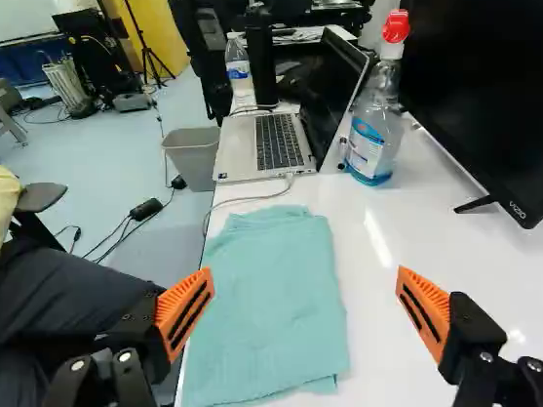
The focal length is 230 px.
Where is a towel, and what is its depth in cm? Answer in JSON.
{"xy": [267, 313], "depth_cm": 29.5}
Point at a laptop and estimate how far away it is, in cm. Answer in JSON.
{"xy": [263, 147], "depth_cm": 56.5}
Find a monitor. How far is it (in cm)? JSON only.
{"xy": [525, 85], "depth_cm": 30.8}
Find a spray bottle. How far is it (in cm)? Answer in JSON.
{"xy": [373, 124], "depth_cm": 40.1}
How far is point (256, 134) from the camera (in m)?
0.613
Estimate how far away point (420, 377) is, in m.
0.249
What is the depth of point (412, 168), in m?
0.515
